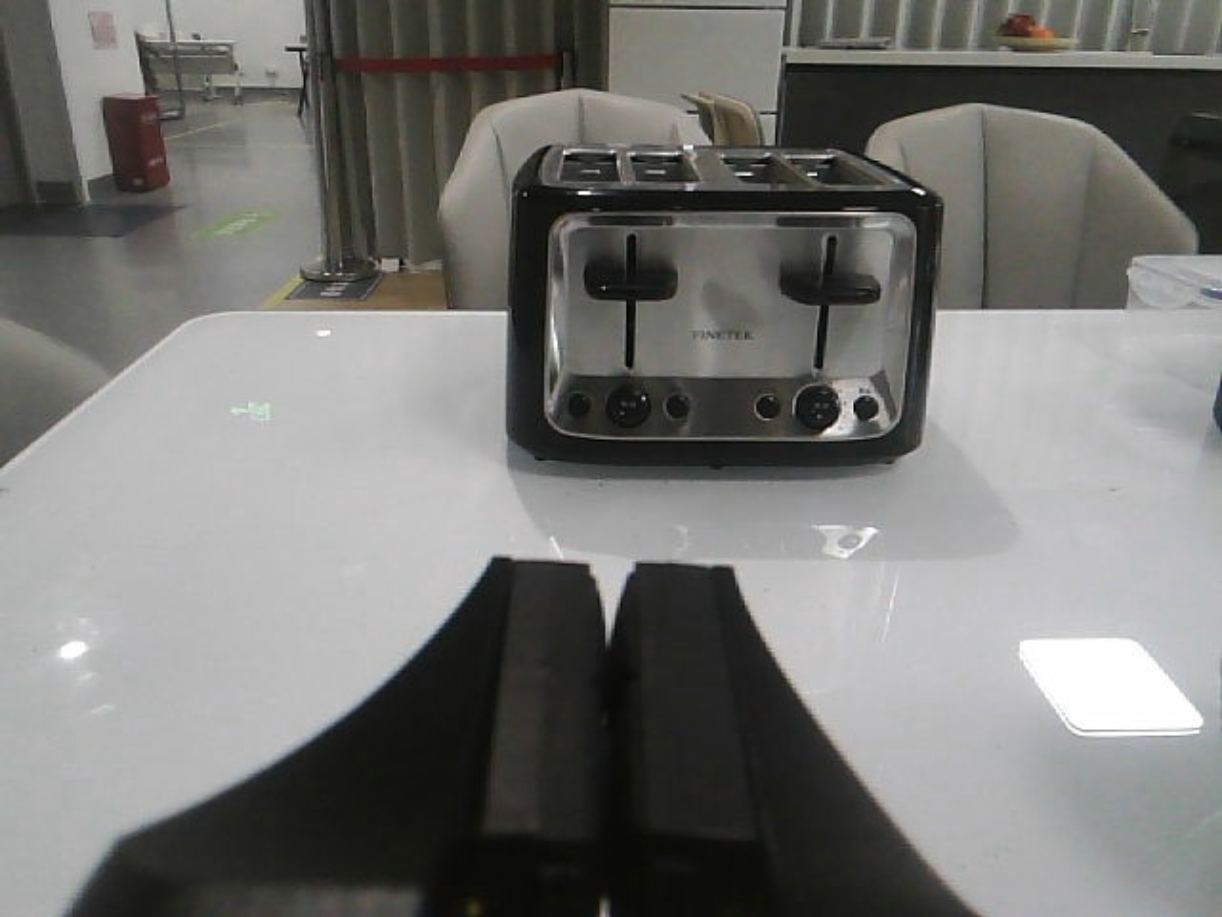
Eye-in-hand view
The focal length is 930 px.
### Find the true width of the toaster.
approx. 10in

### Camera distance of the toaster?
approx. 22in

